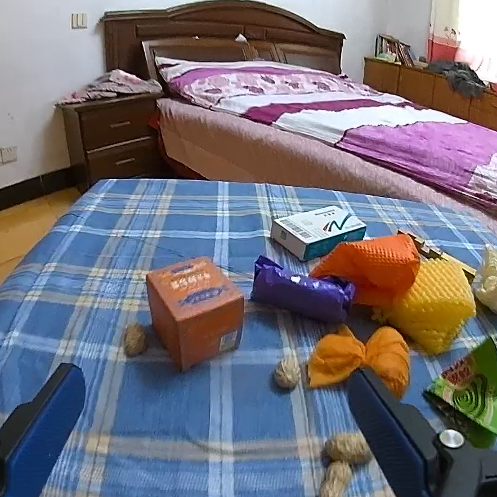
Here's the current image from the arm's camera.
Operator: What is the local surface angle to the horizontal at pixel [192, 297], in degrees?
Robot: 1 degree.
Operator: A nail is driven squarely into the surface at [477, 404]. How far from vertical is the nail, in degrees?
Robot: 20 degrees.
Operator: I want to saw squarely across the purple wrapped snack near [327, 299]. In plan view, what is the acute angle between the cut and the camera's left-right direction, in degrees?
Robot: 78 degrees.
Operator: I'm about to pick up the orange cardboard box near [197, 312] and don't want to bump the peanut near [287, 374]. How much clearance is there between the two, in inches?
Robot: 1 in.
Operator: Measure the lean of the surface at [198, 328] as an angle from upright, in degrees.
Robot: 3 degrees.
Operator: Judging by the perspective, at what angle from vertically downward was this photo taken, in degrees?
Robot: 57 degrees.
